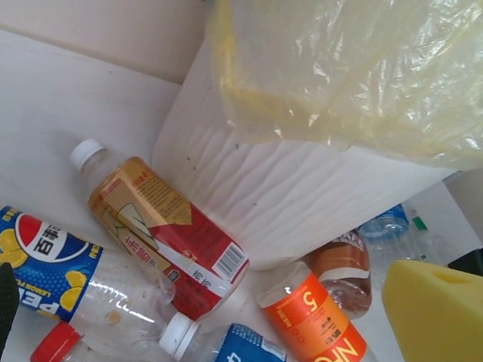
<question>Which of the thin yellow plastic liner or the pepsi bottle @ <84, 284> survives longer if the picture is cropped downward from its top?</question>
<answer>The pepsi bottle</answer>
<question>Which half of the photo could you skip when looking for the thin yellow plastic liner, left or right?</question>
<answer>Left</answer>
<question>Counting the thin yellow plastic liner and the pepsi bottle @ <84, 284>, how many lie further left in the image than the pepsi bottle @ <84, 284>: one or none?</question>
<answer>None</answer>
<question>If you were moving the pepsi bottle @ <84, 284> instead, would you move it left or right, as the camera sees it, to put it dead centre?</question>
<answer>Right</answer>
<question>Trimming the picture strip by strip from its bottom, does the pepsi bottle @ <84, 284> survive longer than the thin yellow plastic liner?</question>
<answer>No</answer>
